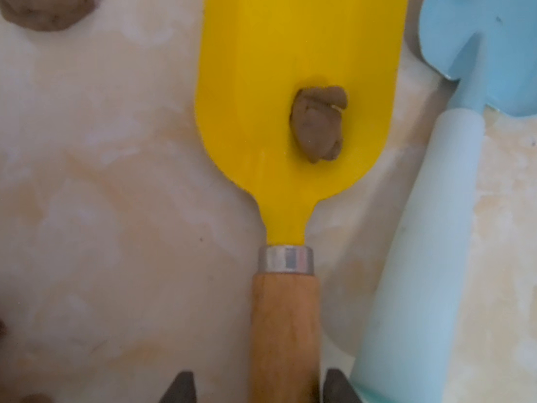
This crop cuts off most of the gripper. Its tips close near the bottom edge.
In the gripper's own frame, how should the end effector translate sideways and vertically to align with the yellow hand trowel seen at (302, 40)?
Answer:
right: 1.5 centimetres and up: 8.3 centimetres
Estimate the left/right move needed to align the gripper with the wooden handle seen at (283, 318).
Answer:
right: 0.7 centimetres
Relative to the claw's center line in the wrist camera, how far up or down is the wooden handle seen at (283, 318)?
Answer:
up: 1.8 centimetres
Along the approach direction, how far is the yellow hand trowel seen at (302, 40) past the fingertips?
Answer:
about 6.0 centimetres
